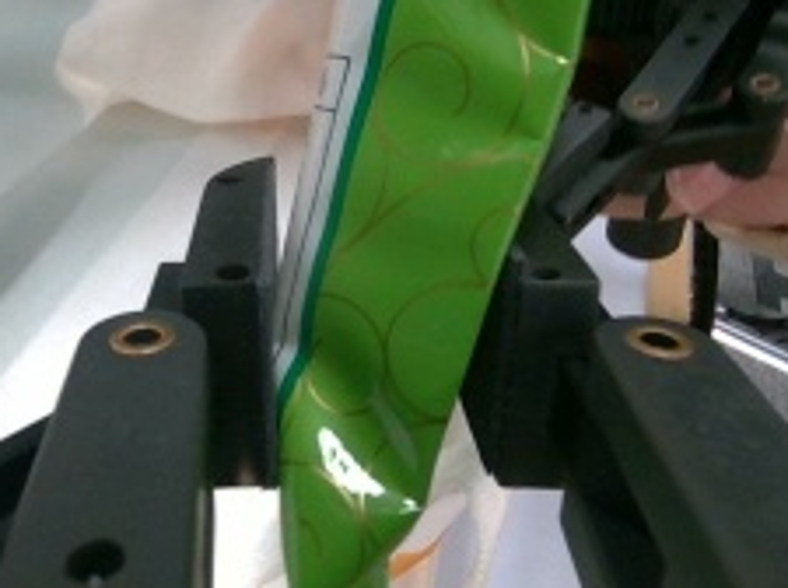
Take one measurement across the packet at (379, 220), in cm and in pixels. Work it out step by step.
True size ~ 2.4 cm
Edges: (298, 202), (506, 249)
Size in pixels = sqrt((506 - 298)**2 + (249 - 202)**2) = 213 px
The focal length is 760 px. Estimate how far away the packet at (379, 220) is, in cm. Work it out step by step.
Distance from the camera = focal length * true size / size in pixels = 760 * 2.4 / 213 = 8.6 cm
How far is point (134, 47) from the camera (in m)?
0.292
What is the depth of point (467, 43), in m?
0.083
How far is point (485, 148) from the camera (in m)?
0.084
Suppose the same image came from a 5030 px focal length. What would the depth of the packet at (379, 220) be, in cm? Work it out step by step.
Distance from the camera = focal length * true size / size in pixels = 5030 * 2.4 / 213 = 56.7 cm
